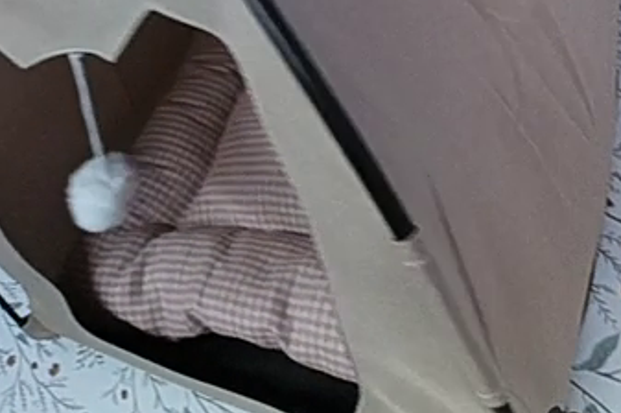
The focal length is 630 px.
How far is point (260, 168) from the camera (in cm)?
42.2
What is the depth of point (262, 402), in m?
0.349
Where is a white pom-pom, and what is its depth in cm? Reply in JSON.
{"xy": [100, 192], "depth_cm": 41.3}
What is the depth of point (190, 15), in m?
0.202
